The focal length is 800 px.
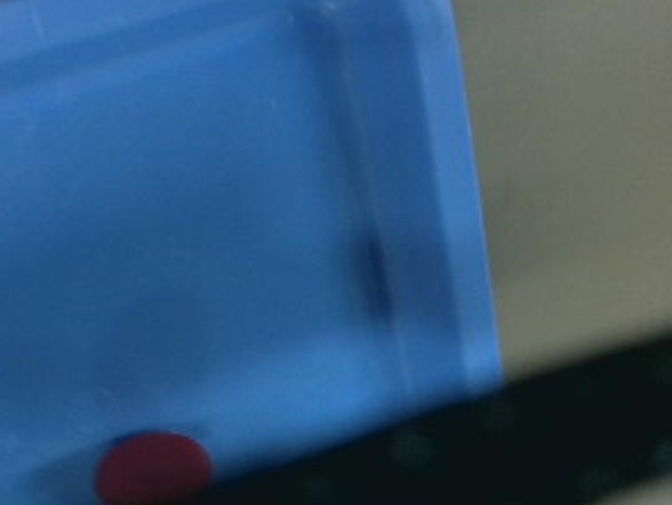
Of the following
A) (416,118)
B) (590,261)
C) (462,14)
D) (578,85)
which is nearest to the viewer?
(416,118)

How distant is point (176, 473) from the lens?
0.876 ft

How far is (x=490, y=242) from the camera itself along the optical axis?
11.96 inches

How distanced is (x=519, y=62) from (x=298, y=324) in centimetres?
11.9

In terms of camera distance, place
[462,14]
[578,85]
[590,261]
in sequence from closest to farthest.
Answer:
[462,14], [578,85], [590,261]

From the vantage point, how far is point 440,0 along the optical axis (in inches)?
8.97

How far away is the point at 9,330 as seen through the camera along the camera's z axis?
0.24 metres

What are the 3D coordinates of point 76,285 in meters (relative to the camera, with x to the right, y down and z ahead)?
(-0.083, 0.010, 0.248)

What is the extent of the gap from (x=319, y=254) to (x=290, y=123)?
4.7 centimetres

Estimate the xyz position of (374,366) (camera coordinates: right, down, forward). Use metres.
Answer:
(0.014, 0.043, 0.300)

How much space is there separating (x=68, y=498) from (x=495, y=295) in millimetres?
175

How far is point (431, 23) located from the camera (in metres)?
0.23

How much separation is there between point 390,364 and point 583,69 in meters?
0.13

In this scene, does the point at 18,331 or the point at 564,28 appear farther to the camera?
the point at 564,28

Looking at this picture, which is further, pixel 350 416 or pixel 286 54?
pixel 350 416

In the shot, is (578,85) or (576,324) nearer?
(578,85)

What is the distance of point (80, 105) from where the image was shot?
233 mm

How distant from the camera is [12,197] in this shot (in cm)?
23.3

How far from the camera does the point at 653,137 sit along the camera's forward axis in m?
0.32

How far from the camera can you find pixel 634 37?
30.2 cm

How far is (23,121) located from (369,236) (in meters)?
0.12

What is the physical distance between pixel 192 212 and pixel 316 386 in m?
0.08

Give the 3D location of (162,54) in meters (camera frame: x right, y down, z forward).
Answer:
(-0.052, -0.059, 0.237)
